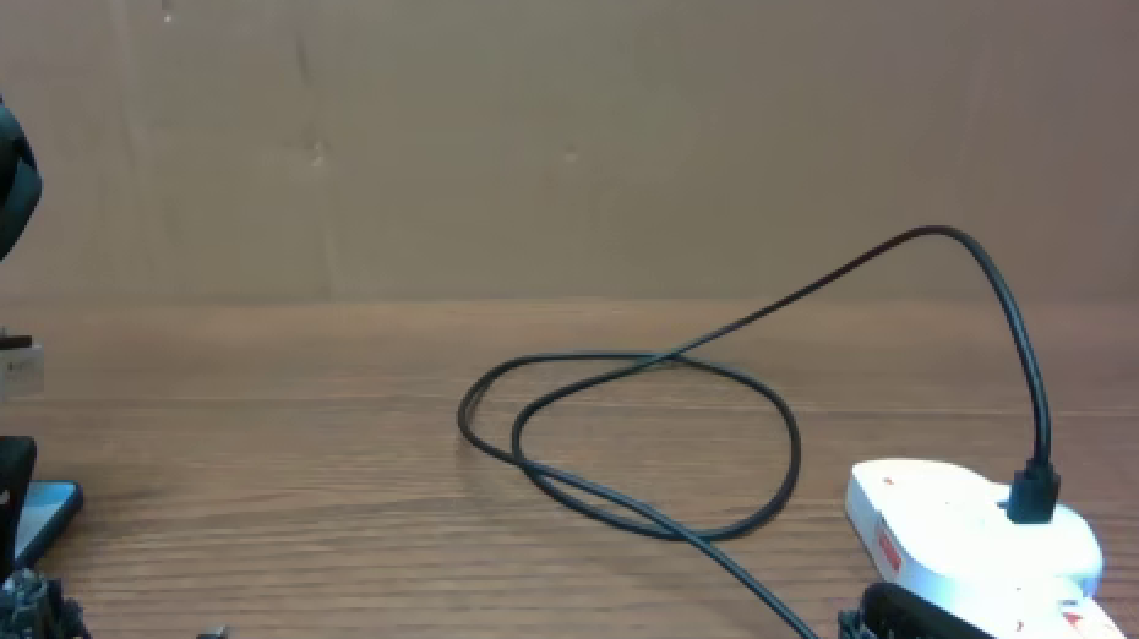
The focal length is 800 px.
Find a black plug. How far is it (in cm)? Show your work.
Position in the image: (1032, 493)
Endpoints: (1028, 522), (1040, 462)
Span in the image = √((1040 − 1028)² + (522 − 462)²) = 61 px
Real span ≈ 2.2 cm
Depth = focal length × real span ÷ span in the image = 800 × 2.2 ÷ 61 = 28.9 cm
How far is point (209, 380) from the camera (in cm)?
53.2
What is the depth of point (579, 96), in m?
0.558
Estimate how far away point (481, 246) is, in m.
0.614
